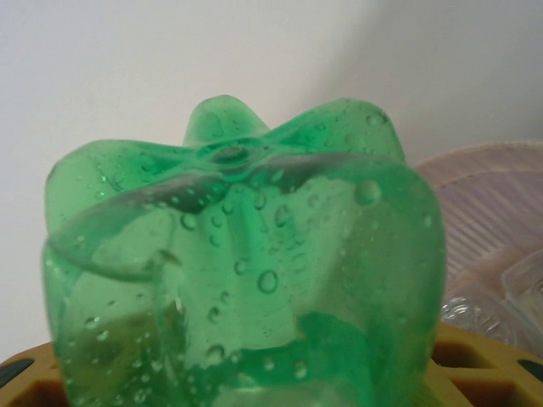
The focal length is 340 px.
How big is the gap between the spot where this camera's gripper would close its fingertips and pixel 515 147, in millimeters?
125

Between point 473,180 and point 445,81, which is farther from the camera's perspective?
point 445,81

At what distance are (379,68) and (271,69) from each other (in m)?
0.095

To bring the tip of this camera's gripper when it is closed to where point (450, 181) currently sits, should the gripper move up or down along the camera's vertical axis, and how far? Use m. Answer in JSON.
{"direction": "up", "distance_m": 0.045}

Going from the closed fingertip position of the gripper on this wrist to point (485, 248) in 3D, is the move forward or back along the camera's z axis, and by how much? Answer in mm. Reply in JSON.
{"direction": "forward", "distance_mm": 118}

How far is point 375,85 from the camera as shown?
0.296 metres

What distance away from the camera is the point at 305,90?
0.297 metres

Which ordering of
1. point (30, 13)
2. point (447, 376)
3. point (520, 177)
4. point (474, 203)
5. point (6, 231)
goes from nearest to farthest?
1. point (447, 376)
2. point (520, 177)
3. point (474, 203)
4. point (30, 13)
5. point (6, 231)

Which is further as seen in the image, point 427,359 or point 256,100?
point 256,100

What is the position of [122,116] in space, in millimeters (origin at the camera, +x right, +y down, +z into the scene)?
(-131, -76, 292)

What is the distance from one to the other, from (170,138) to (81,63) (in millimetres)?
90

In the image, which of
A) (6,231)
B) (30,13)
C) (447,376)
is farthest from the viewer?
(6,231)

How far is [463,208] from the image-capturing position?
18.8cm

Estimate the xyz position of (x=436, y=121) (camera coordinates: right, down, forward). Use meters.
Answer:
(0.149, -0.074, 0.301)

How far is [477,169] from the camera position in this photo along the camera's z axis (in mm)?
161

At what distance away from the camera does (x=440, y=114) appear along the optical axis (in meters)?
0.298

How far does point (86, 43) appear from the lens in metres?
0.261

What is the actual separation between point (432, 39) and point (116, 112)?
277mm

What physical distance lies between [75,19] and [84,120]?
0.262 ft

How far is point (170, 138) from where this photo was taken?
0.298 m

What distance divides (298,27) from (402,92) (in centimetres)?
10.8

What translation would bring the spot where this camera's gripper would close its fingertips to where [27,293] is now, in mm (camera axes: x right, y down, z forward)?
(-260, 62, 257)

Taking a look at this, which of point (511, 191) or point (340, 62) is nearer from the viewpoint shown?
point (511, 191)

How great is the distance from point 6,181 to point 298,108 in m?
0.274

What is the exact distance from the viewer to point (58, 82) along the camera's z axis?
0.899 ft

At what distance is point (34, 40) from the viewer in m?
0.256

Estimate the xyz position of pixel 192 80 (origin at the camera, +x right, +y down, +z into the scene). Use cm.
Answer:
(-6.6, -10.1, 27.3)
